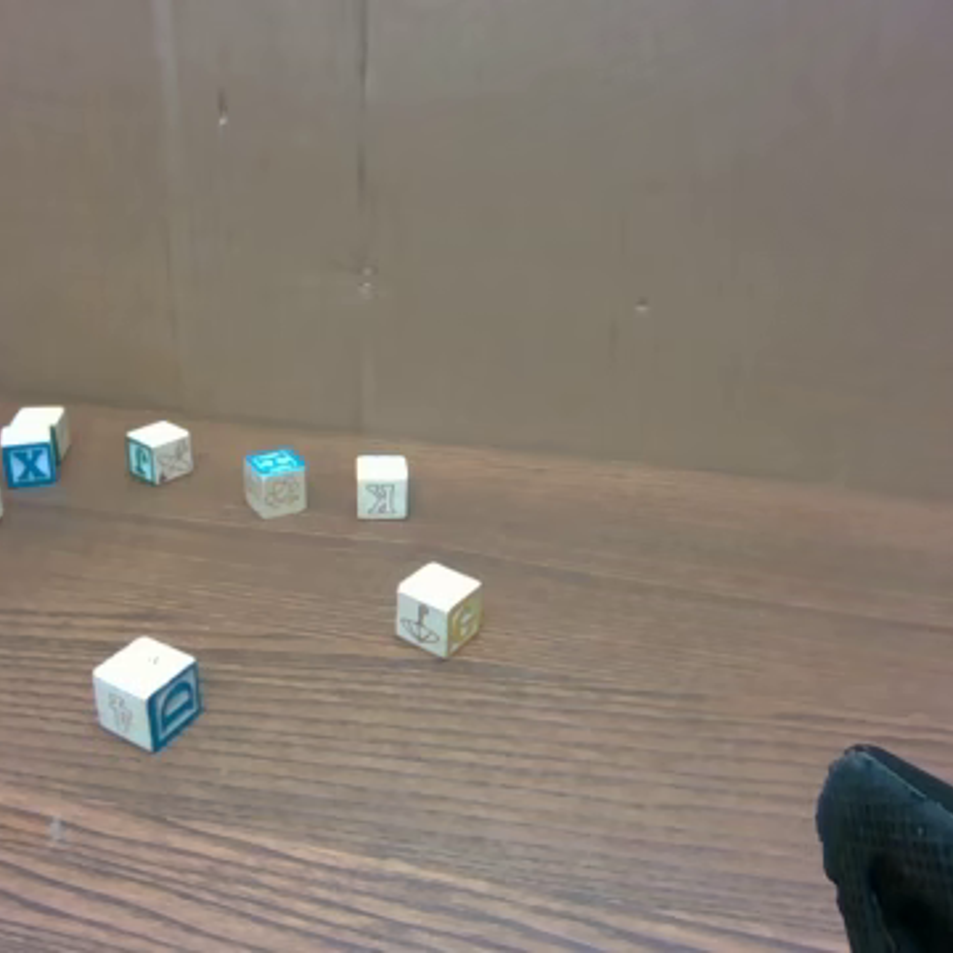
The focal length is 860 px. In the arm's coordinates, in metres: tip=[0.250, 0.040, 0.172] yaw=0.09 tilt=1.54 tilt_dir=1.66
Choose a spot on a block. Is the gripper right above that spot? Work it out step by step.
Block: at (146, 689)
Going straight down, the gripper lands: below the image
Offset right in the image ≈ -0.102 m
Offset up in the image ≈ 0.196 m
Image right, in the arm's axes = (cos(yaw), sin(yaw)) = (cos(0.09), sin(0.09)) = (0.996, 0.090)
Image up, in the arm's axes = (-sin(yaw), cos(yaw)) = (-0.090, 0.996)
Move = offset right × image right + offset up × image up = -0.102 × (0.996, 0.090) + 0.196 × (-0.090, 0.996) = (-0.119, 0.186) m
Goal = tip + move = (0.250, 0.040) + (-0.119, 0.186) = (0.131, 0.226) m
Length of the move = √((-0.119)² + 0.186²) = 0.221 m
Lined up (within 0.02 m)? 0.221 ≥ 0.02, so no
